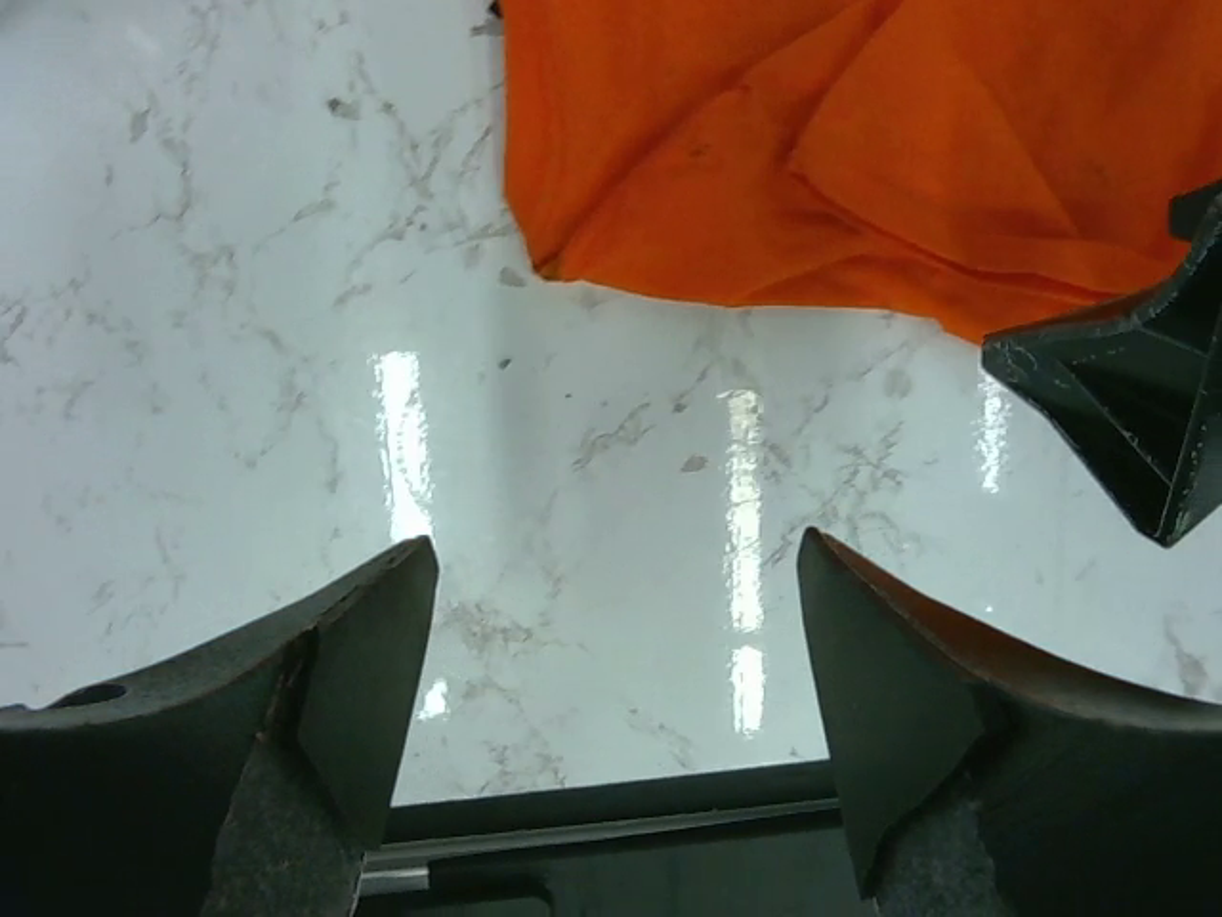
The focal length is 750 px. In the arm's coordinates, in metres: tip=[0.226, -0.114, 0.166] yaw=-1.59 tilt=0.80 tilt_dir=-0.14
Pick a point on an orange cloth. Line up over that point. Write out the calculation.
Orange cloth: pixel (969, 163)
Where the gripper would land: (570, 473)
Offset right in the picture ≈ 0.158 m
Offset up in the picture ≈ 0.122 m
Picture right, in the arm's axes = (cos(yaw), sin(yaw)) = (cos(-1.59), sin(-1.59)) = (-0.019, -1.000)
Picture up, in the arm's axes = (-sin(yaw), cos(yaw)) = (1.000, -0.019)
Move = offset right × picture right + offset up × picture up = 0.158 × (-0.019, -1.000) + 0.122 × (1.000, -0.019) = (0.119, -0.160) m
Target = tip + move = (0.226, -0.114) + (0.119, -0.160) = (0.345, -0.274) m
Distance to move = √(0.119² + (-0.160)²) = 0.199 m
Already lined up (within 0.02 m)? 0.199 ≥ 0.02, so no
